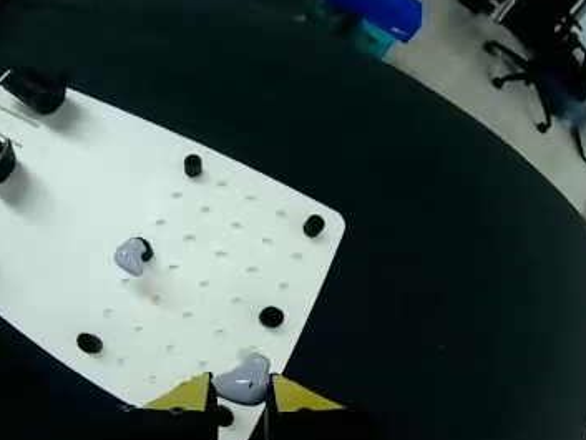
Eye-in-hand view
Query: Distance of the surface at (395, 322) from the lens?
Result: Approximately 0.215 m.
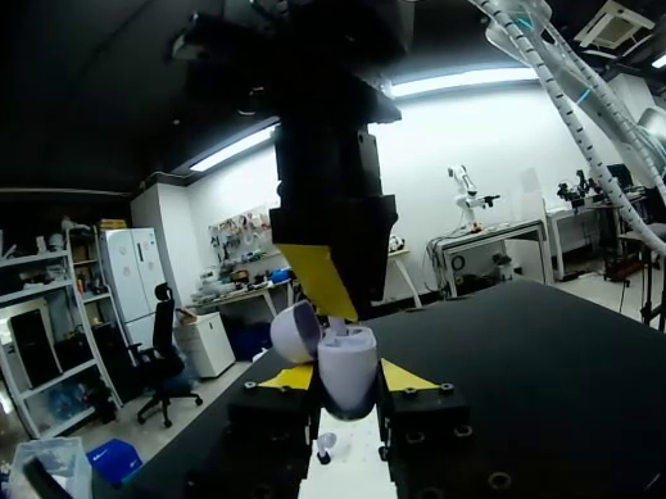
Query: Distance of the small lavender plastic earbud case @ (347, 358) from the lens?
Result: Approximately 0.097 m.
